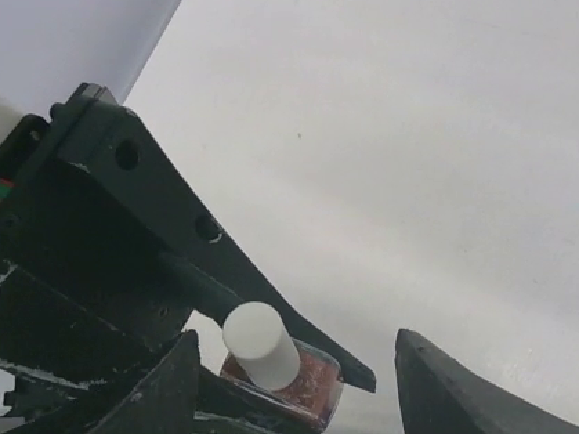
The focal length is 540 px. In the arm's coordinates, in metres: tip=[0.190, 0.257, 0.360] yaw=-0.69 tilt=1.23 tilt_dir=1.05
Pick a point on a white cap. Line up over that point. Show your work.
White cap: pixel (259, 340)
Going straight down, the gripper lands at: (296, 343)
Gap right in the image ≈ -0.002 m
Gap up in the image ≈ -0.002 m
Image right, in the arm's axes = (cos(yaw), sin(yaw)) = (cos(-0.69), sin(-0.69)) = (0.771, -0.637)
Image up, in the arm's axes = (-sin(yaw), cos(yaw)) = (0.637, 0.771)
Move = gap right × image right + gap up × image up = -0.002 × (0.771, -0.637) + (-0.002) × (0.637, 0.771) = (-0.003, 0.000) m
New position = tip + move = (0.190, 0.257) + (-0.003, 0.000) = (0.187, 0.257) m
Distance to move = √((-0.003)² + 0.000²) = 0.003 m
Lined up before the move (within 0.02 m)? 0.003 < 0.02, so yes
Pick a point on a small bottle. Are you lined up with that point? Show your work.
Small bottle: pixel (274, 365)
Going straight down, the gripper lands at: (296, 343)
Gap right in the image ≈ -0.003 m
Gap up in the image ≈ -0.008 m
Image right, in the arm's axes = (cos(yaw), sin(yaw)) = (cos(-0.69), sin(-0.69)) = (0.771, -0.637)
Image up, in the arm's axes = (-sin(yaw), cos(yaw)) = (0.637, 0.771)
Move = gap right × image right + gap up × image up = -0.003 × (0.771, -0.637) + (-0.008) × (0.637, 0.771) = (-0.007, -0.004) m
New position = tip + move = (0.190, 0.257) + (-0.007, -0.004) = (0.183, 0.253) m
Distance to move = √((-0.007)² + (-0.004)²) = 0.008 m
Lined up (within 0.02 m)? 0.008 < 0.02, so yes
